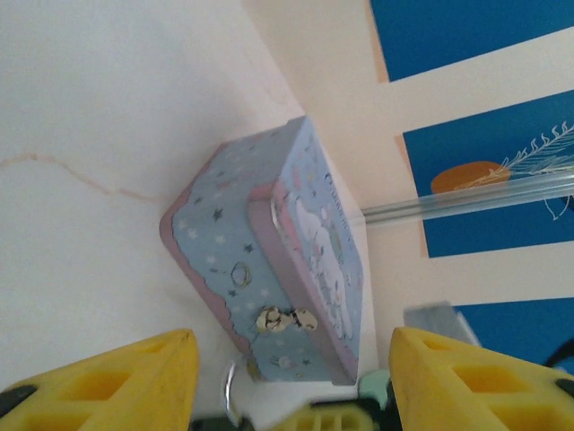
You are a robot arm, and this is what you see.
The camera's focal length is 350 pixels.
How far into the scene is the light blue cartoon tin near 296,242, counting from the camera in millimeters? No need to be exact.
Answer: 201 millimetres
How far is point 42,384 from me, looking through this camera in millimeters? No need to be exact.
Answer: 65 millimetres
Give me the depth of point 182,53. (in millimeters) No need to be exact.
Answer: 262 millimetres
i need the depth for point 326,217
(in millimeters) No need to be exact.
Answer: 267 millimetres
Quick one: depth of point 273,140 in millimeters? No need to be exact.
Answer: 248 millimetres
the depth at point 465,65 in millimeters? No need to be exact.
Answer: 493 millimetres
Of point 50,36 and point 365,382, which sits deeper in the scene?
Answer: point 365,382
How far apart are point 465,65 and the light blue cartoon tin near 296,242 in real space, point to point in millimeters? No need to be exact.
Answer: 444 millimetres
